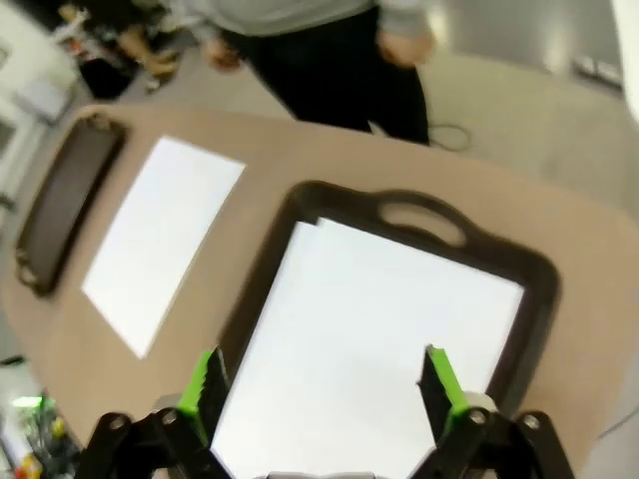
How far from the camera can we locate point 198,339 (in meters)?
0.405

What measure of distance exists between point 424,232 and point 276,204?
177 mm

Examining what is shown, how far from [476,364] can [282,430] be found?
0.200m

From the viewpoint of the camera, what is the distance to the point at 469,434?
0.079 meters

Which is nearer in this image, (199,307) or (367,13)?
(199,307)

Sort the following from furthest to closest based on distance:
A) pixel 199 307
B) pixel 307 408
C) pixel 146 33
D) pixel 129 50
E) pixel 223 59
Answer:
pixel 146 33 → pixel 129 50 → pixel 223 59 → pixel 199 307 → pixel 307 408

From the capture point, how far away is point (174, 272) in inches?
17.74

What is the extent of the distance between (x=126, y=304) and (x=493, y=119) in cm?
136.7

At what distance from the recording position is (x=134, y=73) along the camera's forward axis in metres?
2.484

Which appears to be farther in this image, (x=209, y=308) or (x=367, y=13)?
(x=367, y=13)

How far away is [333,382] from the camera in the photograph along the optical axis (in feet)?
1.086

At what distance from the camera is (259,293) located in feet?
1.236

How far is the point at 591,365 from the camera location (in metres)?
0.248

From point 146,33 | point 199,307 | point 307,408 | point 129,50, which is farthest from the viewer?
point 146,33

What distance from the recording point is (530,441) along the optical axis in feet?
0.235

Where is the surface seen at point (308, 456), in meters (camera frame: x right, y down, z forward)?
(-0.014, 0.203, 0.315)

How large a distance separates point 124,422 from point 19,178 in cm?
464.8

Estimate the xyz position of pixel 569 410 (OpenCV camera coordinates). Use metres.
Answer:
(0.220, 0.143, 0.244)

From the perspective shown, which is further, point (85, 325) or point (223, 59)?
point (223, 59)

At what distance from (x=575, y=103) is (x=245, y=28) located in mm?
1329

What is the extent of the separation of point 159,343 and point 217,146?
0.942 ft

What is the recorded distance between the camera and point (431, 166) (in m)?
0.362

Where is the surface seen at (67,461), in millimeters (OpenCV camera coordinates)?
(-592, 491, 576)
